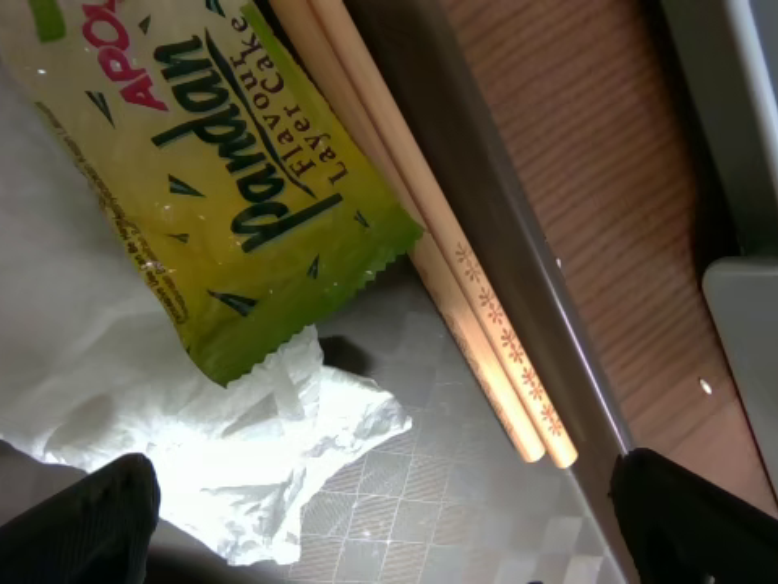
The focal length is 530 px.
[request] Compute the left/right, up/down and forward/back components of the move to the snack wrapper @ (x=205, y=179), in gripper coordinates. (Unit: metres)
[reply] It's 0.033 metres to the left, 0.048 metres up and 0.025 metres forward in the gripper's frame.
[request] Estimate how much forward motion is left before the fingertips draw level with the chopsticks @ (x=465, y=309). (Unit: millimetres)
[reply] Roughly 46 millimetres ahead of the tips.
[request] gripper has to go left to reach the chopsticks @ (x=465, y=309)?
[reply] No.
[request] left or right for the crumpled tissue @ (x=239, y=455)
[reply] Left, judging by the image.
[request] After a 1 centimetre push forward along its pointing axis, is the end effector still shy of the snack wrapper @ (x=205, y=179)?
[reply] Yes.
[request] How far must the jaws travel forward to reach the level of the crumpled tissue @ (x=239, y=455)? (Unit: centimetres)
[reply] Estimated 1.5 centimetres.
